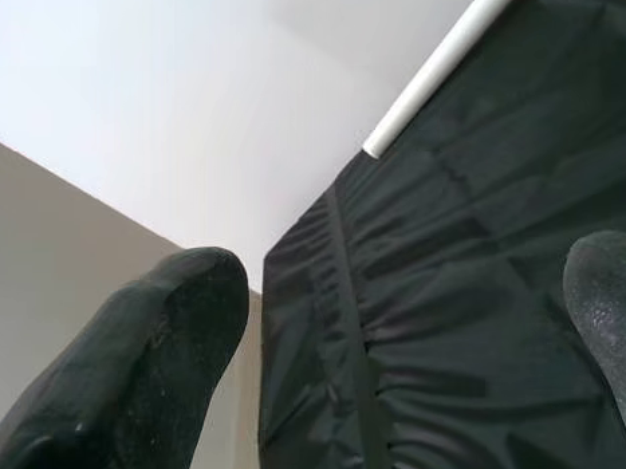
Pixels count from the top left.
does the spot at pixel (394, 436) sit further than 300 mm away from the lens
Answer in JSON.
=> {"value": true}
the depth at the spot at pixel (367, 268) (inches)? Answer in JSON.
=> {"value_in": 22.9}
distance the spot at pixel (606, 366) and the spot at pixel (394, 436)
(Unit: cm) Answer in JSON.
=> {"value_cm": 33.3}
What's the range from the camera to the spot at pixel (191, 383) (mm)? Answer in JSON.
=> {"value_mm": 81}
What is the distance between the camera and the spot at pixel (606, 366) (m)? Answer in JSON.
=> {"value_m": 0.089}
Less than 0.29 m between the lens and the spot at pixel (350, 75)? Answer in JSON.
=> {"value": false}
